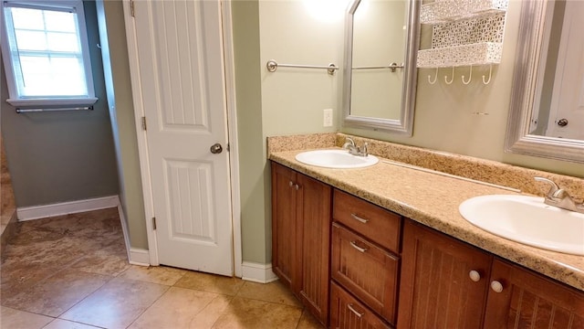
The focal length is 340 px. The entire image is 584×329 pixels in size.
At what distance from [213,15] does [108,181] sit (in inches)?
99.9

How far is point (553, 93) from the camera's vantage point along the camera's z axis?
4.03 feet

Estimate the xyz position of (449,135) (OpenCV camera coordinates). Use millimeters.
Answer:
(763, -139, 1632)

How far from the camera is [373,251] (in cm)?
136

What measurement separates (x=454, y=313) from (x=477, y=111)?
888mm

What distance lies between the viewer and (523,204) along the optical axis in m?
1.19

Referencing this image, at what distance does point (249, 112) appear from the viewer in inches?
81.3

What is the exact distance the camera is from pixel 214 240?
7.61 feet

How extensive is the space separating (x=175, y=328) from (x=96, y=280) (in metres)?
0.86

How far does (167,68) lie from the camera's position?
2111 mm

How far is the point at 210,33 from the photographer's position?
1.99 metres

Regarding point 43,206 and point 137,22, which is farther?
point 43,206

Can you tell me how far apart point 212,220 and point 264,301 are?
627 mm

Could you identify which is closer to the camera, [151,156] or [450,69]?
[450,69]

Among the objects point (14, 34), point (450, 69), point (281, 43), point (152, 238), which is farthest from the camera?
point (14, 34)

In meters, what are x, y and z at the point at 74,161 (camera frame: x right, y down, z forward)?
(-2.25, -0.03, 3.48)

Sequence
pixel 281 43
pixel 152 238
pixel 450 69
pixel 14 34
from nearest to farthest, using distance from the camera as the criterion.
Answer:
pixel 450 69
pixel 281 43
pixel 152 238
pixel 14 34

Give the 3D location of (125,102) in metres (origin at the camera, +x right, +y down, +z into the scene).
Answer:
(-1.12, -0.41, 2.27)

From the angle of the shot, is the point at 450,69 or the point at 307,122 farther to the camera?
the point at 307,122

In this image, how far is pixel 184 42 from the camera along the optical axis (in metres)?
2.04

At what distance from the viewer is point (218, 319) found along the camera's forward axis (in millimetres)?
1929

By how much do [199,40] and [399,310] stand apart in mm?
1773

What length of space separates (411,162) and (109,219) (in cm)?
302
